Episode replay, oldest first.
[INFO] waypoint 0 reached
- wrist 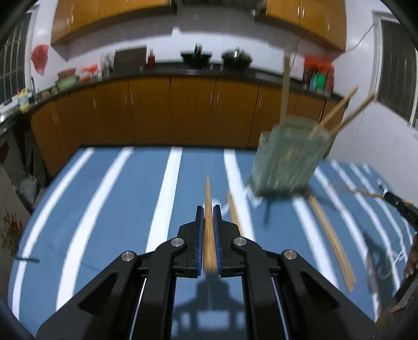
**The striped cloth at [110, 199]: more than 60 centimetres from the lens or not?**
no

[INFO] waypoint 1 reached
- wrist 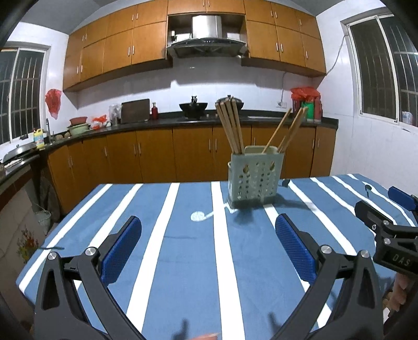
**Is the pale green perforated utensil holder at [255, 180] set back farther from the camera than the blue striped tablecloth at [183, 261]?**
yes

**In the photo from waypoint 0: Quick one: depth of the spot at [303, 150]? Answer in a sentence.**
The depth is 23.7 centimetres.

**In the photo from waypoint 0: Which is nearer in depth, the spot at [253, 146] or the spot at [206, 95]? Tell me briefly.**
Looks like the spot at [206, 95].

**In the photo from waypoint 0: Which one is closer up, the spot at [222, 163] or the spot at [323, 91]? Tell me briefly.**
The spot at [222, 163], I think.

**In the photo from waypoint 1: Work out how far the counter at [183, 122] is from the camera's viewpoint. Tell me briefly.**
146.6 centimetres or so.

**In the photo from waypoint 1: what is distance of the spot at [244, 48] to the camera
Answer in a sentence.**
It's about 142.7 centimetres away.

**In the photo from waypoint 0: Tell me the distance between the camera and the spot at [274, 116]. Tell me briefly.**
Roughly 141.1 centimetres.

